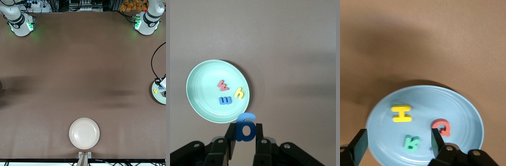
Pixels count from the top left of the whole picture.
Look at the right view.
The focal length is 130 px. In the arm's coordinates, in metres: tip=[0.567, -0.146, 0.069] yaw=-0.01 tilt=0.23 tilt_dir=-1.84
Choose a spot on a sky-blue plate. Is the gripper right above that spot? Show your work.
Sky-blue plate: at (463, 111)
Going straight down, the gripper lands at: (403, 107)
Gap right in the image ≈ 0.100 m
Gap up in the image ≈ -0.009 m
Image right, in the arm's axes = (cos(yaw), sin(yaw)) = (cos(-0.01), sin(-0.01)) = (1.000, -0.010)
Image up, in the arm's axes = (-sin(yaw), cos(yaw)) = (0.010, 1.000)
Move = gap right × image right + gap up × image up = 0.100 × (1.000, -0.010) + (-0.009) × (0.010, 1.000) = (0.100, -0.010) m
Target = tip + move = (0.567, -0.146) + (0.100, -0.010) = (0.667, -0.156) m
Length of the move = √(0.100² + (-0.010)²) = 0.100 m
Lined up (within 0.02 m)? 0.100 ≥ 0.02, so no
